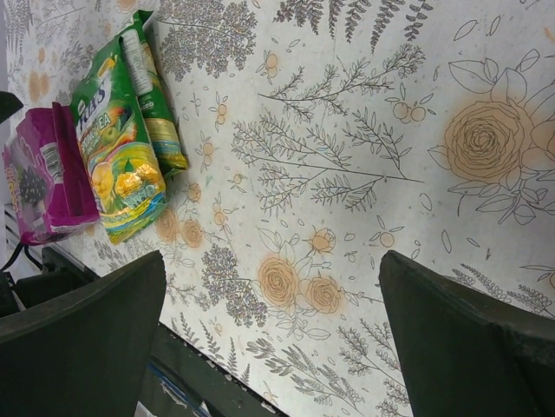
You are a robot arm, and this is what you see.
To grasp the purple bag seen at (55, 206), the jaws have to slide left.
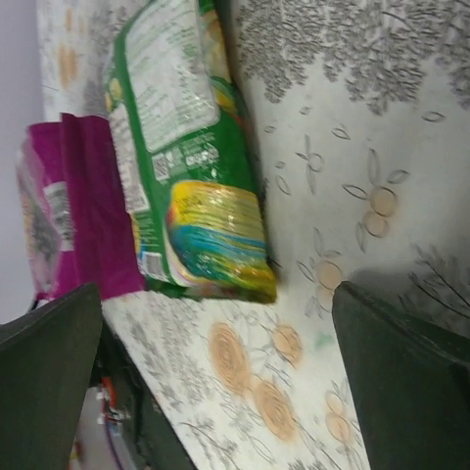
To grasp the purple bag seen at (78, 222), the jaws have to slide left.
